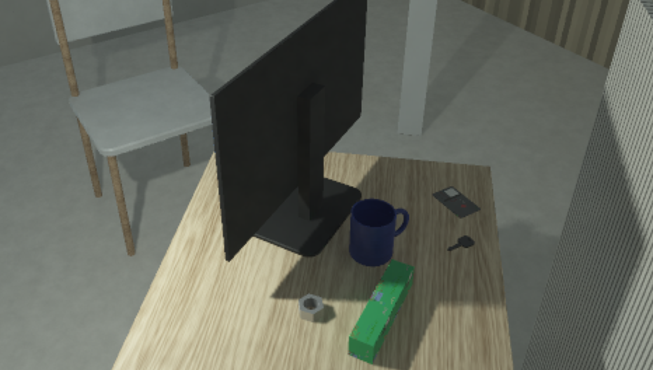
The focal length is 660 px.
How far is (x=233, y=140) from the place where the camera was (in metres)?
0.965

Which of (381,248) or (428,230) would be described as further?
(428,230)

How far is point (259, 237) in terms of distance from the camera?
1236 millimetres

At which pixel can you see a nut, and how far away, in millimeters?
(310, 302), 1111 millimeters

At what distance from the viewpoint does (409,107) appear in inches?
111.42

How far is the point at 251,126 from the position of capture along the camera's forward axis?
39.45 inches

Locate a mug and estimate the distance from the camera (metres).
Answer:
(374, 240), 1.154 metres

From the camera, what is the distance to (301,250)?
120.8 cm

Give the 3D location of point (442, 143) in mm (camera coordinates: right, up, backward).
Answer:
(495, 180, -2873)

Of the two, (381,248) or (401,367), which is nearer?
(401,367)

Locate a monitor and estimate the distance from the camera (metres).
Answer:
[289, 132], 1.130 metres

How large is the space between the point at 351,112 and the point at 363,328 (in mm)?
502

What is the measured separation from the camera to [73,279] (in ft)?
7.213

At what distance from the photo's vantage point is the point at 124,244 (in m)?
2.337

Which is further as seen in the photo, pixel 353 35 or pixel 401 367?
pixel 353 35

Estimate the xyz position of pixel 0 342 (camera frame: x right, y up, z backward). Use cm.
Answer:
(-100.0, -48.5, -198.7)

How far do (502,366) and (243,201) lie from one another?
468mm

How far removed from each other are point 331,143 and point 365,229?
0.806ft

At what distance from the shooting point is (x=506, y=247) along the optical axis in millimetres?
2378

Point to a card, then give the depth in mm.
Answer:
[456, 202], 1338 mm

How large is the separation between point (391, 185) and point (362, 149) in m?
1.461
